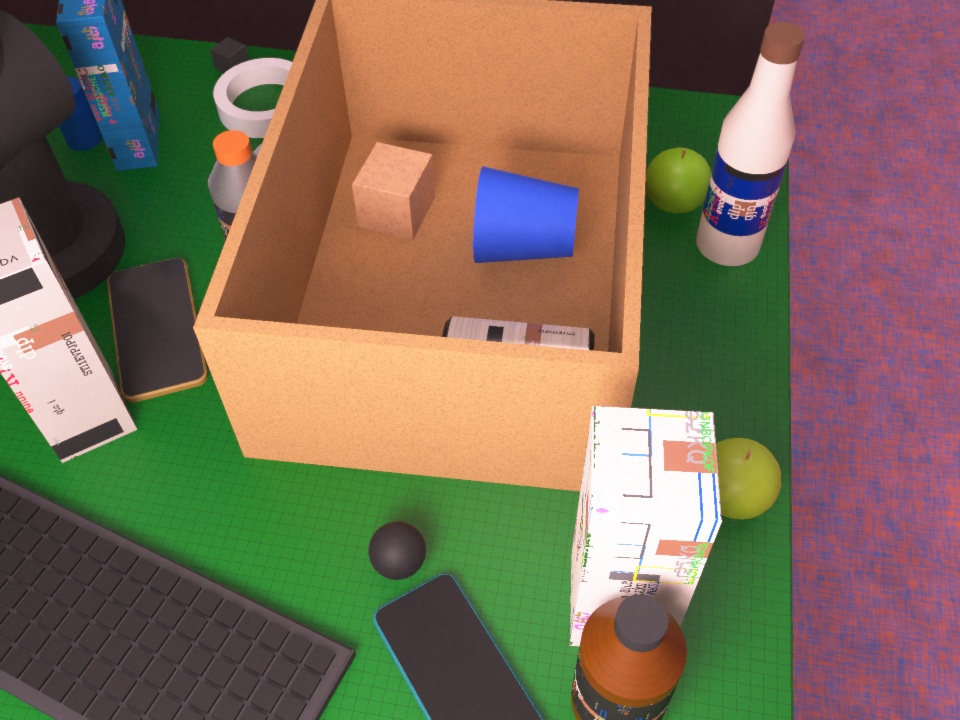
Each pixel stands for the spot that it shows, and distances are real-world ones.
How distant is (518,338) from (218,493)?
10.57 inches

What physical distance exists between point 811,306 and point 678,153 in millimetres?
865

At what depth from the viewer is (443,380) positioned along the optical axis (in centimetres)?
68.7

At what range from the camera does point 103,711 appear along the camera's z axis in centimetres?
67.3

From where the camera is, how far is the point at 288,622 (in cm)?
71.2

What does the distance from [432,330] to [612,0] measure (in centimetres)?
75.3

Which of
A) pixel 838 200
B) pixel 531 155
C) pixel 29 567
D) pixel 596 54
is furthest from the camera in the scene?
pixel 838 200

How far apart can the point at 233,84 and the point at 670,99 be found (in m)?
0.470

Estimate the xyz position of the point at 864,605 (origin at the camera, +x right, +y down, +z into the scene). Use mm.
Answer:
(535, 342, 1384)

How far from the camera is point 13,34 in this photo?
2.554ft

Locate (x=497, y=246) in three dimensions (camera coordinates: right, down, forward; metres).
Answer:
(0.015, -0.100, 0.876)

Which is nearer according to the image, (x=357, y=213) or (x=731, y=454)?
(x=731, y=454)

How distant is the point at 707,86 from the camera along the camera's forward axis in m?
1.499

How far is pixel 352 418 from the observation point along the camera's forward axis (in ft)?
2.434

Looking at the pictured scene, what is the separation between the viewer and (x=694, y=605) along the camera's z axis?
73.0cm

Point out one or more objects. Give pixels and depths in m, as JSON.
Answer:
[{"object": "box", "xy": [644, 509], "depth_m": 0.551}, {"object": "ball", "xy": [397, 550], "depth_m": 0.715}]

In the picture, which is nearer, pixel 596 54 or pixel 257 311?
pixel 257 311

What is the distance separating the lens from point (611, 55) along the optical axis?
0.917m
